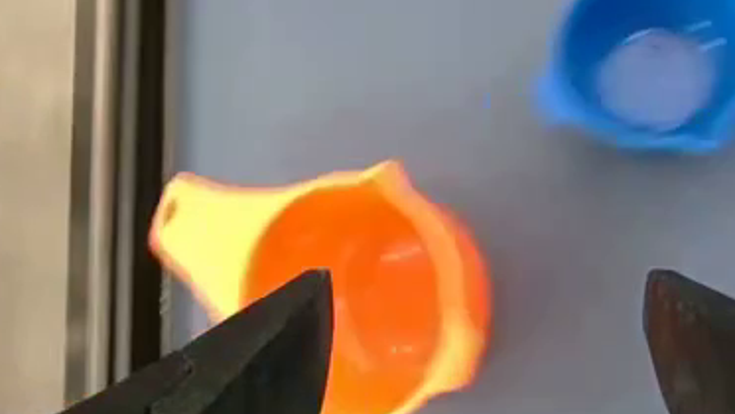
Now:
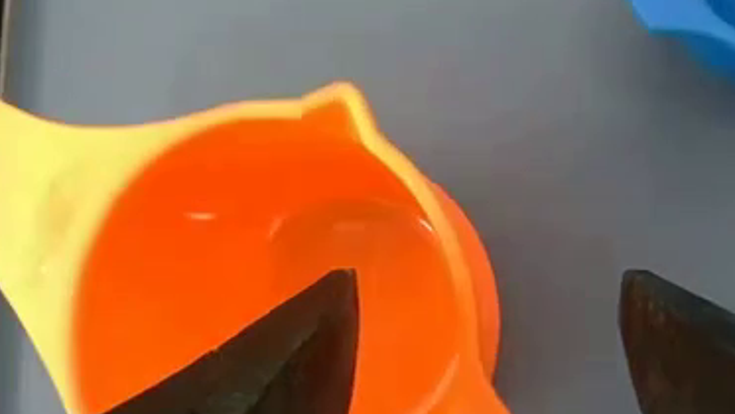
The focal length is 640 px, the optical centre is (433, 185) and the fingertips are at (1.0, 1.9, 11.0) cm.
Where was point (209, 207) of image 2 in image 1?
[312, 242]
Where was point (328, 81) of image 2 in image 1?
[380, 159]
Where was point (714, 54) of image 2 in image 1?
[591, 135]
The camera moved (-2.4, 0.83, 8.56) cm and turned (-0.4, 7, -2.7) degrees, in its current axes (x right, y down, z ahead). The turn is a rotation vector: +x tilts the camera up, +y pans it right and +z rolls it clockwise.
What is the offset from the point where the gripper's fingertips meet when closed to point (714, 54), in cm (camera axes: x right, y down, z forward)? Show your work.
Same point in image 1: (591, 135)
Lens distortion: small
Without the rotation = (591, 135) rotated by (0.4, -7, 2.7) degrees = (512, 137)
Shift in x = 512 - 714 = -202 px
Pixels from centre = 512 - 433 = 79 px
Depth = (focal length * move right - pixels from centre * move ahead) / shift = (640 * (-2.4) - 79 * 8.56) / (-202) = (-1536 - 676.24) / (-202) = -2212.24 / (-202) = 11.0 cm
Right of the camera = (x - centre x) * depth / focal length = (714 - 433) * 11.0 / 640 = 4.8 cm
Down from the camera = (y - centre y) * depth / focal length = (54 - 185) * 11.0 / 640 = -2.3 cm
From the fingertips = (right, down, depth) - fingertips = (4.8, -2.3, 11.0) - (1.0, 1.9, 11.0) = (3.8, -4.2, 0.0) cm
Between the fingers? no
